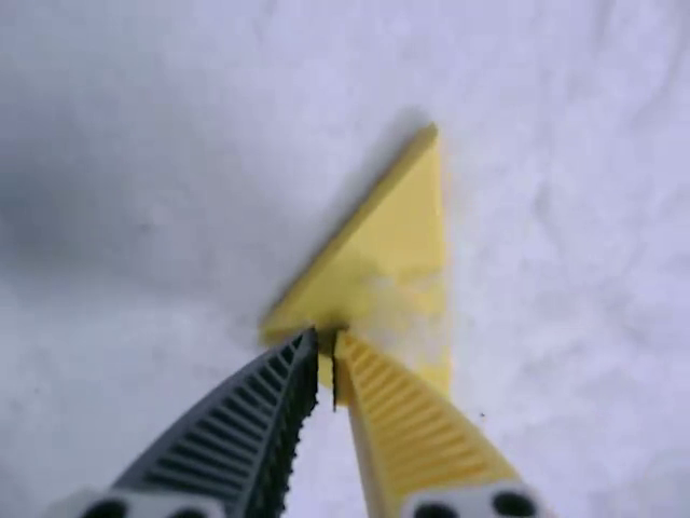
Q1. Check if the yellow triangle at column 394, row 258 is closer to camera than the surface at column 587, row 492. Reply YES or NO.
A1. YES.

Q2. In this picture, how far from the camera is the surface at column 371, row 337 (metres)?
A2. 0.118 metres.

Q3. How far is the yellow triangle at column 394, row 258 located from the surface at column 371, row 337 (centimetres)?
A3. 2.3 centimetres.

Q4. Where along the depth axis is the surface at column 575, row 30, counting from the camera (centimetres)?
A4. 8.6 centimetres.

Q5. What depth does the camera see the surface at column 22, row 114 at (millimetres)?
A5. 93 millimetres.

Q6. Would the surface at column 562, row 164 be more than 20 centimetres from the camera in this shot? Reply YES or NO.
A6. NO.

